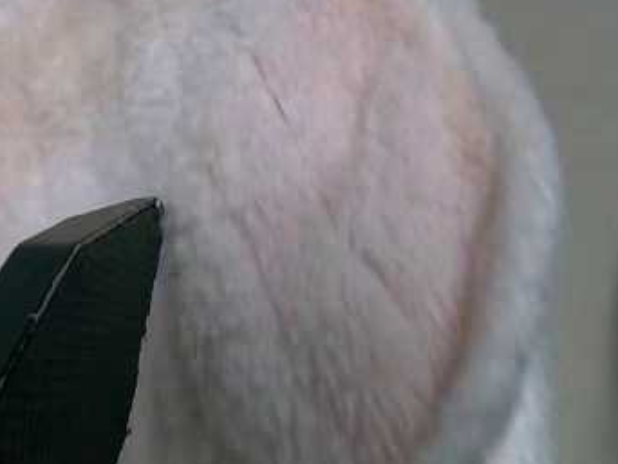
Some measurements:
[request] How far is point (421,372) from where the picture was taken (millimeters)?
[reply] about 85 millimeters
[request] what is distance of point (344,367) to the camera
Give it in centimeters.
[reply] about 8.4 centimeters
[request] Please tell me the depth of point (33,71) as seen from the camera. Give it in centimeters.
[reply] about 12.1 centimeters
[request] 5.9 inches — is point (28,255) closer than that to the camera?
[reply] yes
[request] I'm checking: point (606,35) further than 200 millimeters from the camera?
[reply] no
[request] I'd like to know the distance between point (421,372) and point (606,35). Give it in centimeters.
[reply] about 6.2 centimeters
